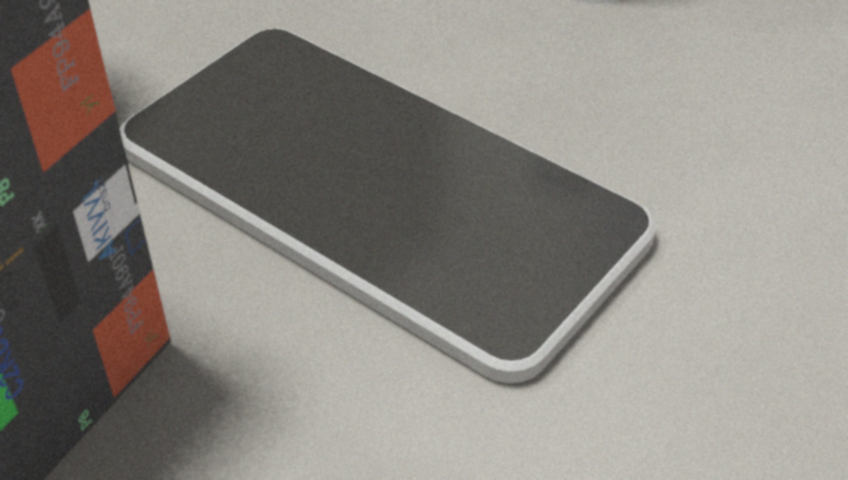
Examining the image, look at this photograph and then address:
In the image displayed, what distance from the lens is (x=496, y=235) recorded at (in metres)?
0.331

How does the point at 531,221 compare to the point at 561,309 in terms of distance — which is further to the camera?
the point at 531,221

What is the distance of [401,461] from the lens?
28.9 centimetres

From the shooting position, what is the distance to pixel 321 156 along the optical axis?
35.4 centimetres

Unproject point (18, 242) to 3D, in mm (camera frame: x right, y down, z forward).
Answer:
(-84, 1, 244)

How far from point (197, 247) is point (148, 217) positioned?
2.0 cm

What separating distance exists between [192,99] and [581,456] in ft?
0.559

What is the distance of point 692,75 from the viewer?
39.5 cm

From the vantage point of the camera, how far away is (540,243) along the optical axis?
12.94 inches

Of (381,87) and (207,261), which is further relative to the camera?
(381,87)

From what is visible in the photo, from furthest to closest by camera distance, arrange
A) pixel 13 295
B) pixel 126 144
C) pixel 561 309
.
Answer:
pixel 126 144 → pixel 561 309 → pixel 13 295

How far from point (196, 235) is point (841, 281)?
0.184 meters

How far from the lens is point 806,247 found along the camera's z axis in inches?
13.35

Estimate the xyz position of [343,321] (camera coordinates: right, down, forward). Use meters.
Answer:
(-0.022, 0.022, 0.320)

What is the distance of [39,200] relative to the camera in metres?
0.245

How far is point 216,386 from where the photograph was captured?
30.5cm

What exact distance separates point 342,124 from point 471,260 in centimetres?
6.9

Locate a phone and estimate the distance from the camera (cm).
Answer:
[395, 200], 34.1 cm
